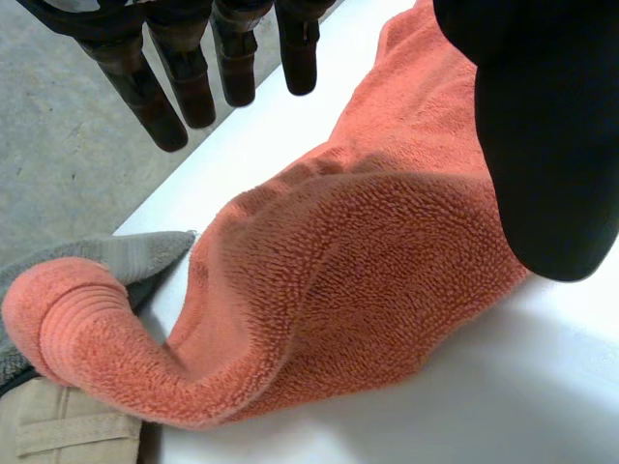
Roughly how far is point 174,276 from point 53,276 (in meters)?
0.124

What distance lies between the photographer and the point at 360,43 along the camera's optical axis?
47.7 cm

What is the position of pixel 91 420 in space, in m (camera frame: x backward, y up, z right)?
(-0.190, -0.094, -0.111)

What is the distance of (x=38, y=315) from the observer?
0.634 ft

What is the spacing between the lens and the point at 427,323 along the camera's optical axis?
0.130 metres

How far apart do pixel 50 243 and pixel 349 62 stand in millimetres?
519

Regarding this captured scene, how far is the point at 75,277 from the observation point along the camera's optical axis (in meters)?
0.211

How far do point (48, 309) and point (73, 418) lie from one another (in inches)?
2.21

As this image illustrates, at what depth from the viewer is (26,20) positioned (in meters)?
0.511

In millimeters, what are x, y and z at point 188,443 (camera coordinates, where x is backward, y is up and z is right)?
(-183, -101, -59)

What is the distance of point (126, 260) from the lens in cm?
31.7

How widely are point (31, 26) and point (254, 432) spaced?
623mm

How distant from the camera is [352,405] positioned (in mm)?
142

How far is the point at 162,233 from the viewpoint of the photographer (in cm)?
35.5

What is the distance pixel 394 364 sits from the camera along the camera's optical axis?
13.6cm

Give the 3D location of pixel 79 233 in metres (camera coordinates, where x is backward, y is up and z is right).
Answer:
(-0.610, 0.003, -0.373)

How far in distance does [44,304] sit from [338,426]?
0.531 ft

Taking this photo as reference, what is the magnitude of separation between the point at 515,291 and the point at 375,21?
471 millimetres
